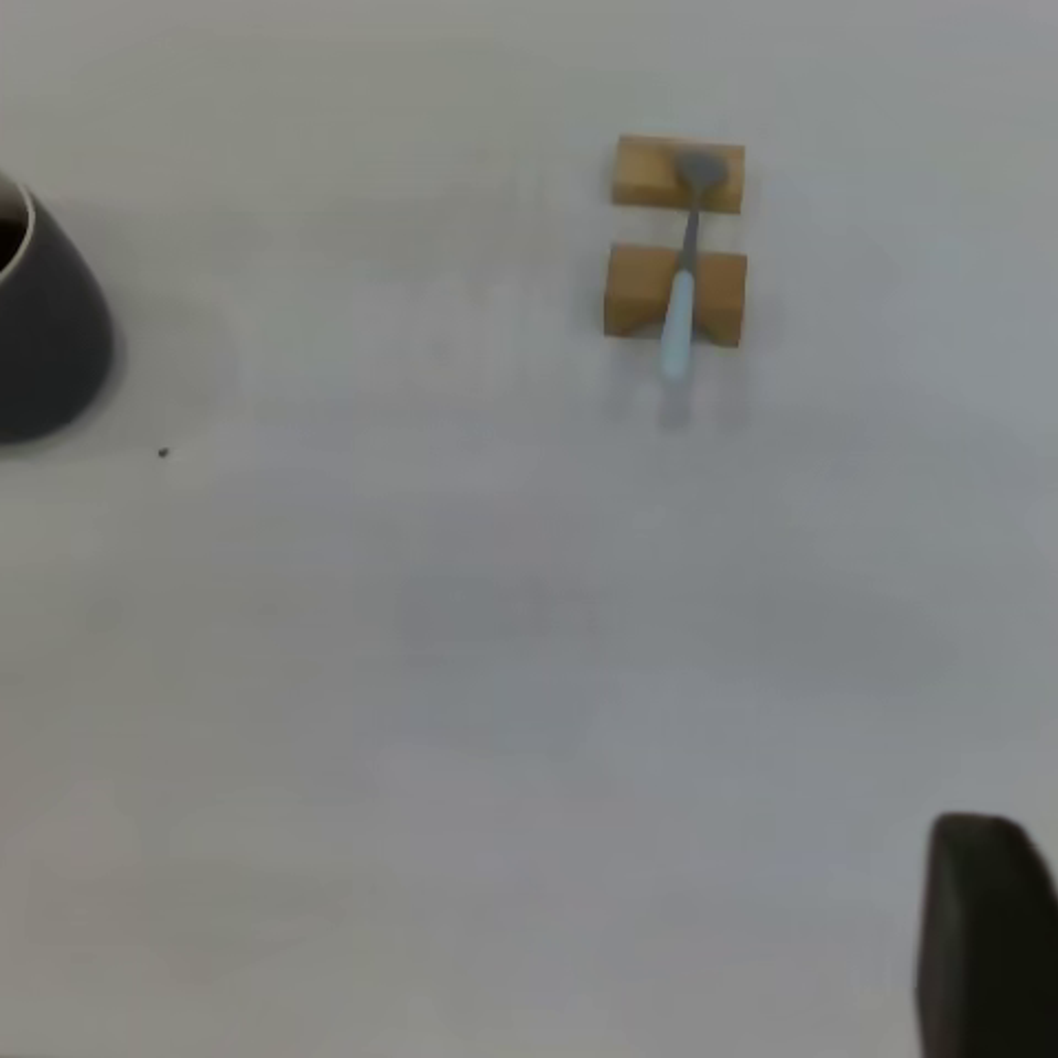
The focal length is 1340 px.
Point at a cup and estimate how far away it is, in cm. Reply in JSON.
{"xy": [20, 320], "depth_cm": 51.1}
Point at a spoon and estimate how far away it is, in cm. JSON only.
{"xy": [702, 170], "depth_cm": 61.6}
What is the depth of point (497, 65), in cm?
66.6
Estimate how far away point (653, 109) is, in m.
0.656
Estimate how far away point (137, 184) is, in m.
0.625
